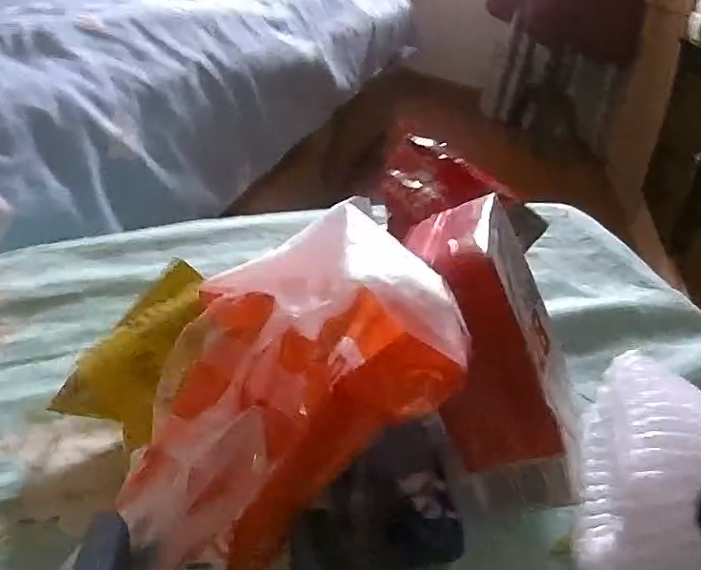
- Locate the orange plastic bag with one point.
- 297,394
- Is the surface at 342,381 nearer to the point the photo was taken from than the surface at 609,411?
- Yes
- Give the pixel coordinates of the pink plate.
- I don't see any pink plate in this image.
- What's the z-distance of the surface at 405,372 from the camera?
- About 102 mm
